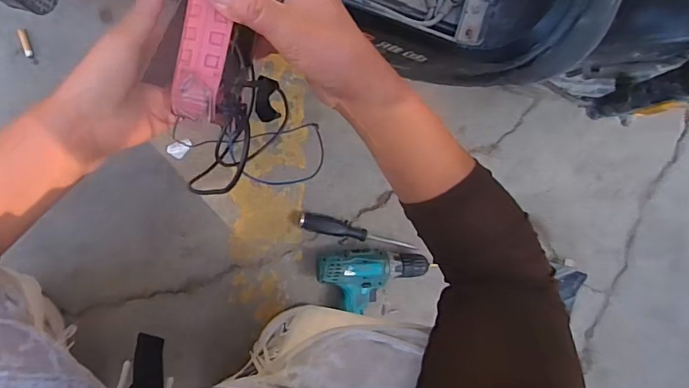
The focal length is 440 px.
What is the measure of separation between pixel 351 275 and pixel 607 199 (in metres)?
0.518

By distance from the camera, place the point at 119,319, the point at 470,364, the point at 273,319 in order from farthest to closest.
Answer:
the point at 273,319
the point at 119,319
the point at 470,364

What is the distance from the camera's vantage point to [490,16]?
447 mm

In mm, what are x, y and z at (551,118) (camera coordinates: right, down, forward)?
(362, -134, 841)

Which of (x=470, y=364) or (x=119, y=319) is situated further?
(x=119, y=319)

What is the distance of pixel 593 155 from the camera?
34.51 inches

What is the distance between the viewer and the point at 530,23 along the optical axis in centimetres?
41.6

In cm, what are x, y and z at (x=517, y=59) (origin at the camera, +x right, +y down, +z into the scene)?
(15.9, -12.7, 43.9)

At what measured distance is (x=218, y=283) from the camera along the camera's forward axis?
0.707 m

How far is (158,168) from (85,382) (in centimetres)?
32.9

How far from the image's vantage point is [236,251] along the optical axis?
709 mm

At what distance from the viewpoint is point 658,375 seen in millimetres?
931

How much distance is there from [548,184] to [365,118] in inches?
26.97

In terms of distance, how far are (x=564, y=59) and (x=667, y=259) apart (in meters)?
0.662

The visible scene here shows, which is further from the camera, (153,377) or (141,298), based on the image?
(141,298)

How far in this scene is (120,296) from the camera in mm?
656

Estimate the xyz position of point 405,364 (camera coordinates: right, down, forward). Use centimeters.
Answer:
(4.8, 13.9, 37.1)

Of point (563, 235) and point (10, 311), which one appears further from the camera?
point (563, 235)

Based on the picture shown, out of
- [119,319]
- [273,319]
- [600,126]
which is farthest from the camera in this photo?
[600,126]

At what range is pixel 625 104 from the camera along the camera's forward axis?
1.988 ft

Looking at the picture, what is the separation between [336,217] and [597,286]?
525mm

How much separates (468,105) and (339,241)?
322 millimetres

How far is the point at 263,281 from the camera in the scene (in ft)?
2.370
